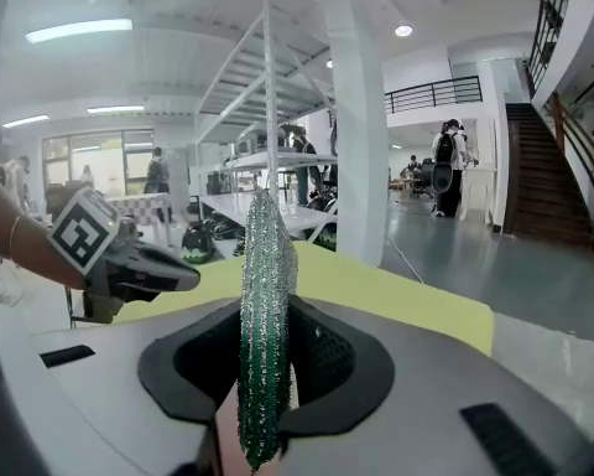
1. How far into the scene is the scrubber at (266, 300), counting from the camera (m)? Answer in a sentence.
Its depth is about 0.087 m.
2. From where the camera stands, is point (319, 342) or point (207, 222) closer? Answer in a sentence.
The closer one is point (319, 342).
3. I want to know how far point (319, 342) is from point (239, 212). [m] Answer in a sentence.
That's roughly 1.494 m.
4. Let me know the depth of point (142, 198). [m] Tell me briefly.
1.507 m from the camera.
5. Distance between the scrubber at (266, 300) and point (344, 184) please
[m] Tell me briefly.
Just about 1.107 m.
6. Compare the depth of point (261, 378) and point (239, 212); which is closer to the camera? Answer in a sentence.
Point (261, 378) is the nearer one.
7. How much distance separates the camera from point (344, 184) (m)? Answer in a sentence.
It's roughly 1.093 m from the lens.
